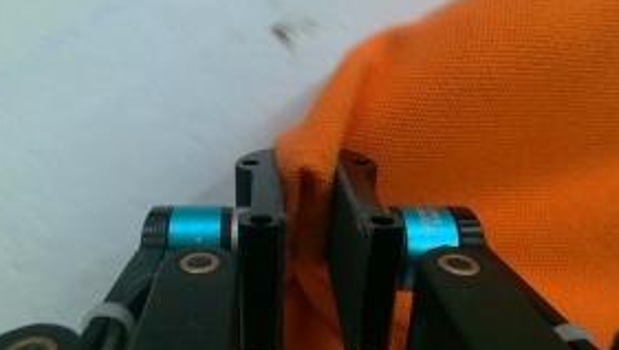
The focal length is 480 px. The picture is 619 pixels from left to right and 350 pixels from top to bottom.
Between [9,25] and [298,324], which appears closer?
[298,324]

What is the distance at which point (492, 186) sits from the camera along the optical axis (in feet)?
0.38

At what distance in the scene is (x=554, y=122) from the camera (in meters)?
0.12

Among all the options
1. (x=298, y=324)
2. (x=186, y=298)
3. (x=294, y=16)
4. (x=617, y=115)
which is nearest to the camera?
(x=186, y=298)

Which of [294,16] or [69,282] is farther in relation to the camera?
[294,16]

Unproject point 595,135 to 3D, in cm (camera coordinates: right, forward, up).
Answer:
(6.6, 11.8, 0.9)

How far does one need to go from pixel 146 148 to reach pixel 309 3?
0.07 m

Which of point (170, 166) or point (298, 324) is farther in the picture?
point (170, 166)

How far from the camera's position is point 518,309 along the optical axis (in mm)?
65

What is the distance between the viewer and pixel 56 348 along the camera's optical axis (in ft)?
0.18

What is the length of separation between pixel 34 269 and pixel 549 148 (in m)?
0.12

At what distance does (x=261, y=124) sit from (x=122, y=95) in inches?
1.53

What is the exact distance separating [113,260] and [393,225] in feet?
0.23

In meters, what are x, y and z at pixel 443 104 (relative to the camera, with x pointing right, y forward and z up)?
(0.029, 0.110, 0.016)

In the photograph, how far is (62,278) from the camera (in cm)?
10.7

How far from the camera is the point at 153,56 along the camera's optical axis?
0.13m

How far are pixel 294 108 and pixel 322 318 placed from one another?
59mm

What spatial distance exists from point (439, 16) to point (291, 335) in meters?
0.09

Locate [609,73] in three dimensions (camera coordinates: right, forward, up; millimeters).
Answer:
(70, 121, 24)

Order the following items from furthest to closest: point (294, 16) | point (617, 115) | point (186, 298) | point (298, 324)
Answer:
1. point (294, 16)
2. point (617, 115)
3. point (298, 324)
4. point (186, 298)

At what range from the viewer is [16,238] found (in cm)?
10.8

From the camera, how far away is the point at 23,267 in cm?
10.6

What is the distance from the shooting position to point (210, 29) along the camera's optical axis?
13.8 centimetres
